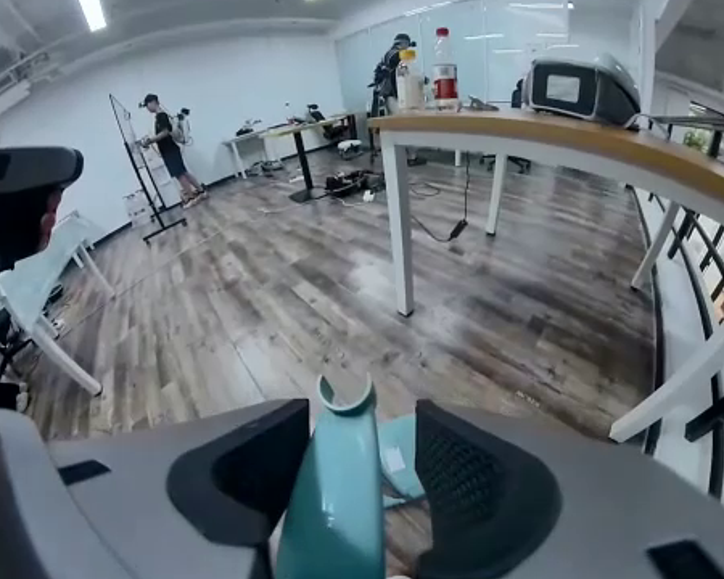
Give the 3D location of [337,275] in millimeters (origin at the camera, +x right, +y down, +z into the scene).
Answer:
(-141, -77, 1366)

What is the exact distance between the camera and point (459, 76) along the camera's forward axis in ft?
9.32

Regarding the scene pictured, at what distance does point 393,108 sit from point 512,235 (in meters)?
2.42

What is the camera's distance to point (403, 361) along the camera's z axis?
897 mm

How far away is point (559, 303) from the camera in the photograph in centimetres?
97.1

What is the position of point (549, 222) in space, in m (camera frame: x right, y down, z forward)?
(1.423, -0.501, 1.538)

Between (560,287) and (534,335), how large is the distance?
15.75 inches

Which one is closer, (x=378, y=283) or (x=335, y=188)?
(x=378, y=283)

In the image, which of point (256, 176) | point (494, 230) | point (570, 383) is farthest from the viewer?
point (256, 176)

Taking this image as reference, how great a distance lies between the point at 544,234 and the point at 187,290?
8.217ft

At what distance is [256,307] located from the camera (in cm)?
125.1

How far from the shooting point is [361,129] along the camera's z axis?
177.19 inches

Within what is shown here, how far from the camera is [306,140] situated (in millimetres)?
4936

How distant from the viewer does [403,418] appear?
27.39 inches

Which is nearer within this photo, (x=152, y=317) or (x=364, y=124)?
(x=152, y=317)

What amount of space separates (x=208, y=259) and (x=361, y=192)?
1.60 meters

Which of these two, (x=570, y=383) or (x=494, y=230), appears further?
(x=494, y=230)

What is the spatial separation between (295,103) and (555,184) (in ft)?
16.39

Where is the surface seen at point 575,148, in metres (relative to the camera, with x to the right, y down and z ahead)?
(0.365, -0.240, 0.299)

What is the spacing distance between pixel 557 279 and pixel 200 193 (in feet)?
15.65

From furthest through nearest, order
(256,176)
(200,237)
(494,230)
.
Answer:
(256,176)
(200,237)
(494,230)

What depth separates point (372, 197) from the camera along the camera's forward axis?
2.23 metres

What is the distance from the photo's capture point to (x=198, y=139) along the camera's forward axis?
11.669ft
